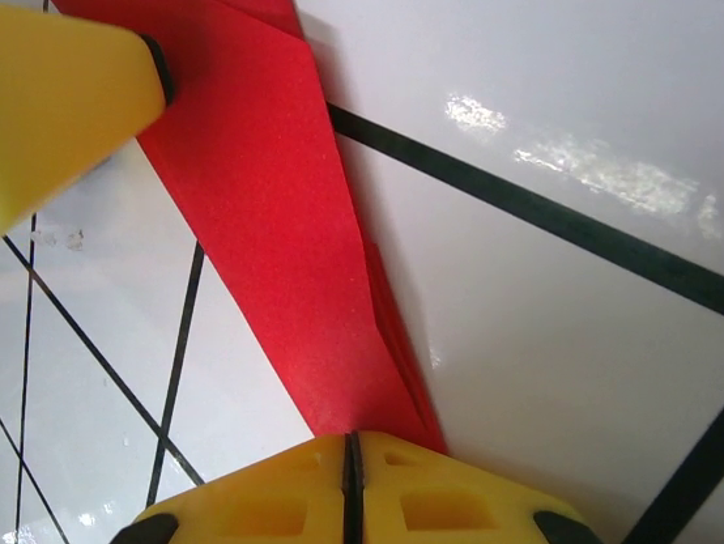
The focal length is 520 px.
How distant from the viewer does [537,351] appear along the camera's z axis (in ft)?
0.240

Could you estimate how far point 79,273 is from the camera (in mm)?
166

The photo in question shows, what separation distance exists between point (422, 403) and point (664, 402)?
3.6 cm

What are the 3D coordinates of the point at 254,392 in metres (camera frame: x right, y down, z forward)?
(-0.024, 0.027, 0.115)

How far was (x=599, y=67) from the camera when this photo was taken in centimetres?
6.3

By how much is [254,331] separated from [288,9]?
6.4 cm

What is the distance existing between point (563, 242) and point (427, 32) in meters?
0.037

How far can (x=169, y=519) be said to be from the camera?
0.204 feet

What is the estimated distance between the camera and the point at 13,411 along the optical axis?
0.762 ft

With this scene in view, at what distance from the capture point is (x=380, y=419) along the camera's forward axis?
0.091 metres

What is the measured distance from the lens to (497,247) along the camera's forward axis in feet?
0.246

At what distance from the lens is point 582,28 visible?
0.210 ft

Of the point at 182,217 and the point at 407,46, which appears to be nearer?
the point at 407,46

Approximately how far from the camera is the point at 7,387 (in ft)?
0.766

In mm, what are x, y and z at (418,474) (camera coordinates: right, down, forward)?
(8, 29, 74)

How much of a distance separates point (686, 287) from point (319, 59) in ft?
0.220

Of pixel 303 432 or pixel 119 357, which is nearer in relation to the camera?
pixel 303 432

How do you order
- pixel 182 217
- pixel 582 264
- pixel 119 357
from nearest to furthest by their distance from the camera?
pixel 582 264, pixel 182 217, pixel 119 357

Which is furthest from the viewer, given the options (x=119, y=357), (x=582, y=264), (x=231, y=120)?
(x=119, y=357)

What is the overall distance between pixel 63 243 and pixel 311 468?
0.458 feet

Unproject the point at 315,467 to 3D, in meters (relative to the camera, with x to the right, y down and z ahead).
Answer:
(-0.007, 0.029, 0.077)

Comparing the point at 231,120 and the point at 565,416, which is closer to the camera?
the point at 565,416
